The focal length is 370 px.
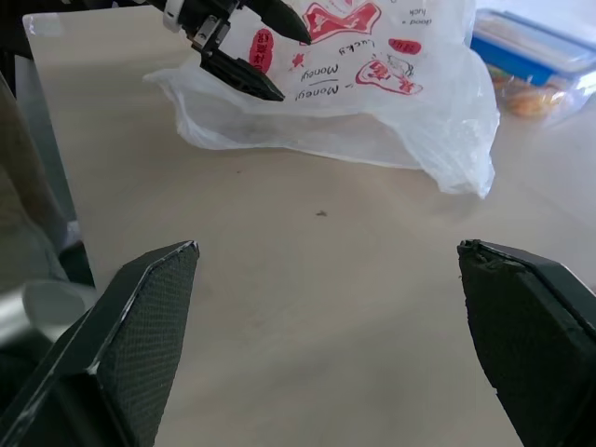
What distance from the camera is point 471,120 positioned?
32.0 centimetres

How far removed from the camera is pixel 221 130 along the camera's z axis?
37.7cm

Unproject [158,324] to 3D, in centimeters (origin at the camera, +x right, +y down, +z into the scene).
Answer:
(-2.7, 2.1, 7.3)

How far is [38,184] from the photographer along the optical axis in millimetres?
835

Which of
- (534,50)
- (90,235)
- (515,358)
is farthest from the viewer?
(534,50)

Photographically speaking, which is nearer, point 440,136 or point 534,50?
point 440,136

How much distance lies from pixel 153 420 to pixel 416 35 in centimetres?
42.0

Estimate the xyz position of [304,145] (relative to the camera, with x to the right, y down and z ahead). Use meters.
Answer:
(0.012, -0.078, 0.375)

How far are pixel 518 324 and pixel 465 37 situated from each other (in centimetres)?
42.1

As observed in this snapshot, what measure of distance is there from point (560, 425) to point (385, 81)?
344 millimetres

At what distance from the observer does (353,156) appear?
369 millimetres

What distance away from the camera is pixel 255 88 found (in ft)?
1.117

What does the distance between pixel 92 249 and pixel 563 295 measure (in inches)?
11.50

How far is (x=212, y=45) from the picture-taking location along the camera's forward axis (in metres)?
0.316

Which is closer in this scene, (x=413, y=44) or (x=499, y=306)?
(x=499, y=306)

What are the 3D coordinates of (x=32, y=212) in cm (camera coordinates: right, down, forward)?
(-58.9, -2.2, 81.8)

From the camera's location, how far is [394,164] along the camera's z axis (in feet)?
1.200

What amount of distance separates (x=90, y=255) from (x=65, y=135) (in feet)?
0.563

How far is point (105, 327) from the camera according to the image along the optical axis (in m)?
0.060

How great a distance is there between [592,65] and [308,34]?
0.343 m

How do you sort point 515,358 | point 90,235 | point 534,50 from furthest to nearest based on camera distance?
point 534,50
point 90,235
point 515,358

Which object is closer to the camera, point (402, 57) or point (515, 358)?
point (515, 358)

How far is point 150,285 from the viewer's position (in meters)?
0.071
